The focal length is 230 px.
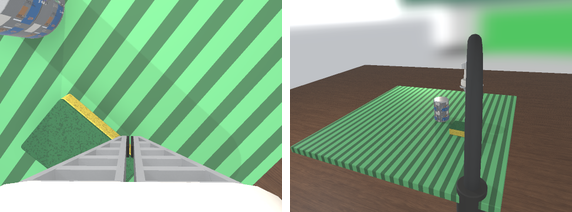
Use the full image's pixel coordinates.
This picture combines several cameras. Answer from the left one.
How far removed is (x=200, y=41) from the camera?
0.25 metres

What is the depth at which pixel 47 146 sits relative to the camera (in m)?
0.24

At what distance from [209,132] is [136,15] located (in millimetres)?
156

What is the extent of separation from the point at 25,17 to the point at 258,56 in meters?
0.23

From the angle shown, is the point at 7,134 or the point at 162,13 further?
the point at 7,134

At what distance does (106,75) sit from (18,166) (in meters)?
0.16

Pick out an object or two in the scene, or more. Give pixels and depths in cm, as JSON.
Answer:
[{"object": "sponge", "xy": [69, 134], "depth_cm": 23.3}]

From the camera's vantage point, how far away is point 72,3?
0.24 metres

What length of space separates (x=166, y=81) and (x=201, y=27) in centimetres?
6.6

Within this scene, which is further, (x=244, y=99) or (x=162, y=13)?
(x=244, y=99)

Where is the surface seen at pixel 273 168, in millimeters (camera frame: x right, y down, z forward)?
(699, 328, 1252)

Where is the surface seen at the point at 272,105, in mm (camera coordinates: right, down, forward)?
(148, -1, 267)

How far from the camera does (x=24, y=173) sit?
0.921 feet

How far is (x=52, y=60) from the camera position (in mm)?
249

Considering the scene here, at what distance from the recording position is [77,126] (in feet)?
0.76

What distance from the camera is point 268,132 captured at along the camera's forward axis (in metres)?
0.27

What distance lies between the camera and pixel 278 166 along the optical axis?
1250 mm
